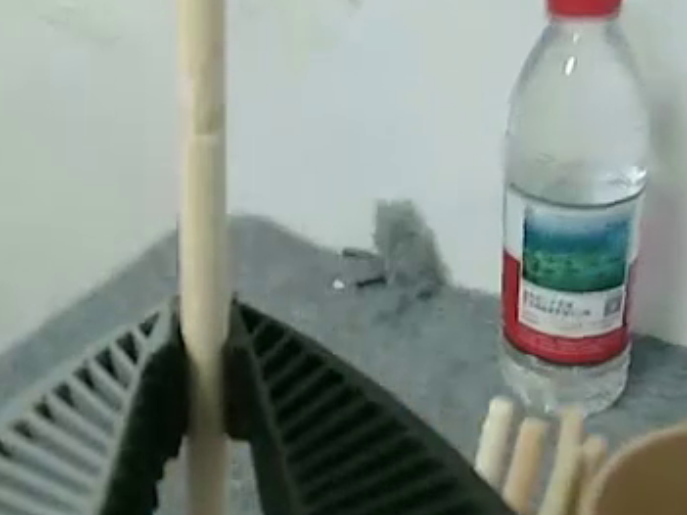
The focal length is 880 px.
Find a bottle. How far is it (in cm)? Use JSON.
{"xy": [576, 136], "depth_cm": 39.1}
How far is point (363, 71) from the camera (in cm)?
54.1
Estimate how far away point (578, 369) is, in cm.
43.0
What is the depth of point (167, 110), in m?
0.653
